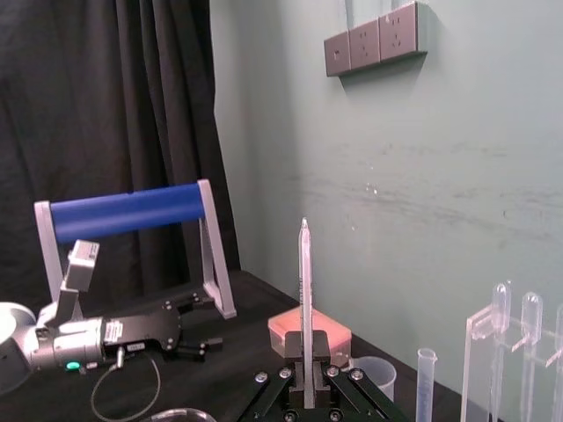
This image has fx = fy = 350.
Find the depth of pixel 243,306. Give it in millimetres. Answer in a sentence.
The z-distance from the camera to pixel 243,306 is 752 millimetres.
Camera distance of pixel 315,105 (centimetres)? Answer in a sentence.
From the lens, pixel 315,105 is about 97.6 centimetres away.
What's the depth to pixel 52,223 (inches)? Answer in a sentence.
Pixel 52,223 has a depth from the camera of 22.6 inches.
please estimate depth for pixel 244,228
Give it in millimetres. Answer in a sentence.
Pixel 244,228 is at a depth of 1539 millimetres.
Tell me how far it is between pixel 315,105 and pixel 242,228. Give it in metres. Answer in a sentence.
Going straight from pixel 315,105 to pixel 242,228 covers 0.739 metres.
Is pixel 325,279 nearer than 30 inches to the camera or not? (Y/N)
N
